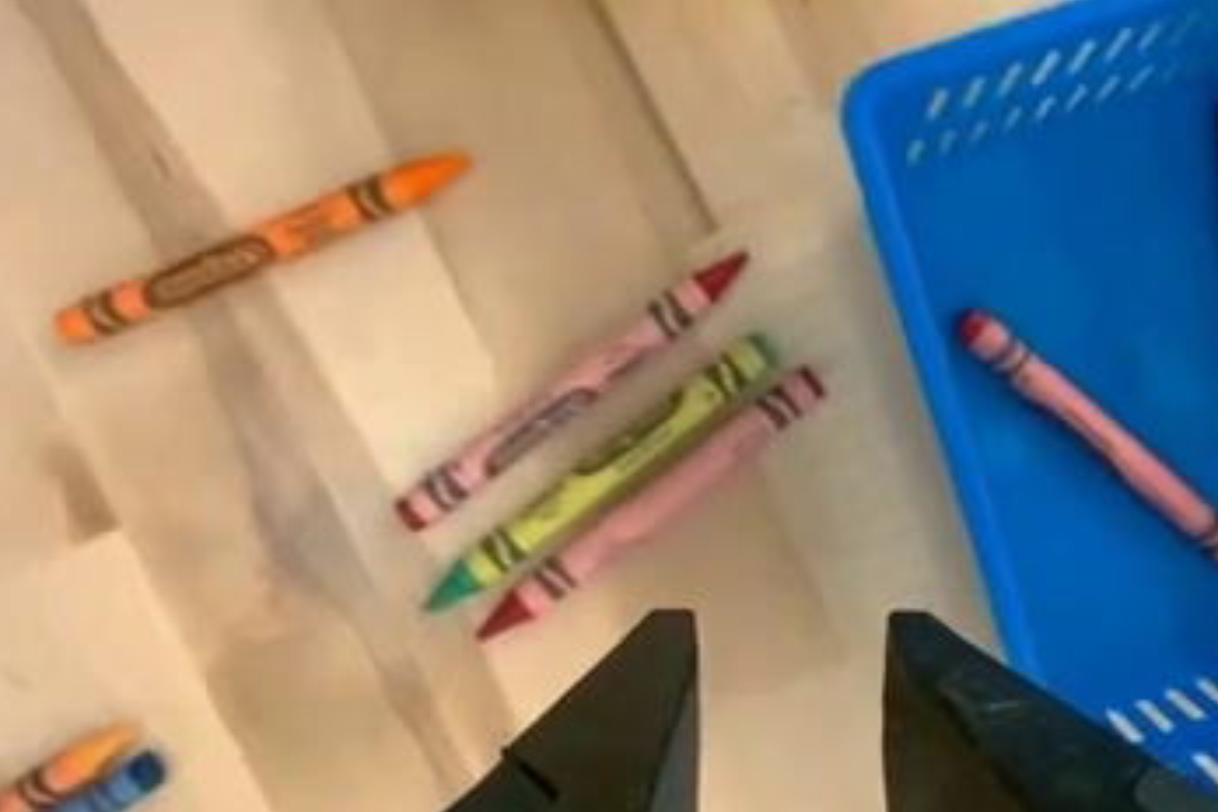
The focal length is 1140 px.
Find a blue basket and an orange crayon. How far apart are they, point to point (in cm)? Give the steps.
Blue basket: at (1034, 134), depth ~ 24.4 cm
Orange crayon: at (365, 204), depth ~ 23.6 cm
Gap across the image ~ 14.2 cm
Depth gap = 24.4 - 23.6 = 0.8 cm
Straight-line distance = sqrt(gap across the image**2 + depth gap**2) = sqrt(14.2**2 + 0.8**2) = 14.2 cm
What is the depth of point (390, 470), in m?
0.248
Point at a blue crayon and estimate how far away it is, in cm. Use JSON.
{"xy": [131, 782], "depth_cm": 24.5}
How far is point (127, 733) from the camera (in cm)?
24.9
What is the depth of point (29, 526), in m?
0.245
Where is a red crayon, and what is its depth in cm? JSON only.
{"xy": [985, 334], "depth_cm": 24.1}
